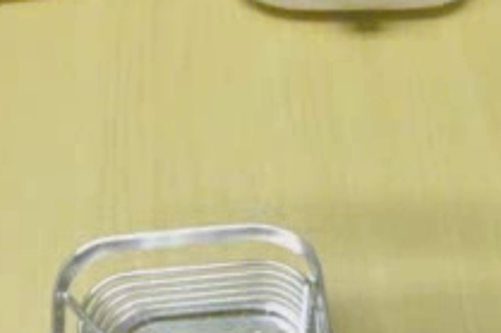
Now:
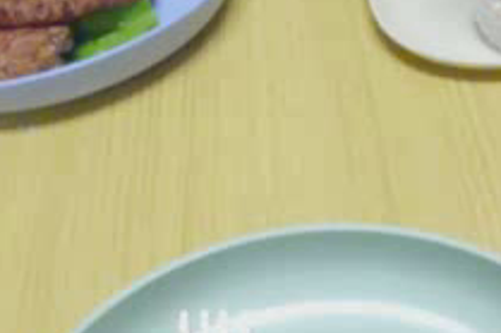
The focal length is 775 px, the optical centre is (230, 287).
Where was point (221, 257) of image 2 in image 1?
out of view
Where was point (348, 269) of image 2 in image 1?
out of view
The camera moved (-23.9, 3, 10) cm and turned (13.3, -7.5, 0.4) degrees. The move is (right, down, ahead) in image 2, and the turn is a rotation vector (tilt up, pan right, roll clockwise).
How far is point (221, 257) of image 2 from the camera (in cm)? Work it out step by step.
In image 1: out of view, so can't triangulate
Depth by eye ≈ 25.6 cm
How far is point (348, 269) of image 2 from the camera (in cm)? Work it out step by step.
In image 1: out of view, so can't triangulate
Depth by eye ≈ 25.8 cm
